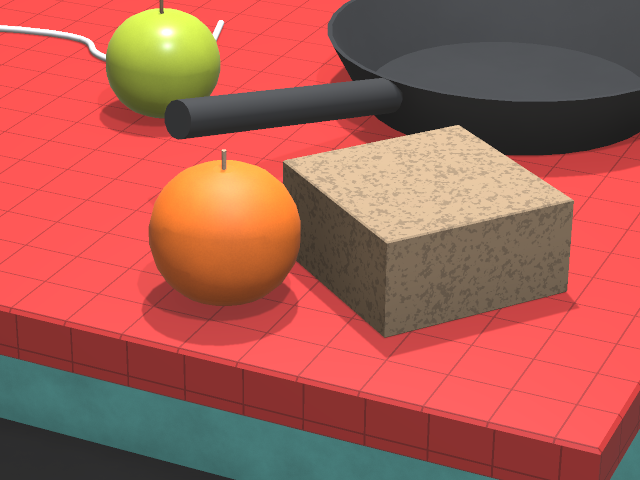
Pick the nearer of the spot at (288, 469) and the box located at (429, 228). Use a full sentence.

For the spot at (288, 469) versus the box located at (429, 228), closer to the camera is the box located at (429, 228).

Pick the nearer of the spot at (433, 102) and the spot at (108, 23). Use a full sentence.

For the spot at (433, 102) versus the spot at (108, 23), closer to the camera is the spot at (433, 102).

Distance of the spot at (625, 108) from the lens (inches)? Use a full sentence.

Relative to the camera, the spot at (625, 108) sits at a depth of 46 inches.

If I drew a straight line from the spot at (109, 165) to the spot at (143, 103), how long would it be (inches)? Reply in plain English.

Straight-line distance, the spot at (109, 165) to the spot at (143, 103): 2 inches.

Let me know the depth of the spot at (143, 103). Report lengths in inches. Use a full sentence.

From the lens, the spot at (143, 103) is about 47 inches away.

How far is the spot at (288, 469) located from the box located at (429, 228) (inches)? Use a full sentence.

The distance separating the spot at (288, 469) and the box located at (429, 228) is roughly 48 inches.

How far is the spot at (109, 165) from where the picture was taken (inches)? Use a full sentence.

The depth of the spot at (109, 165) is 46 inches.

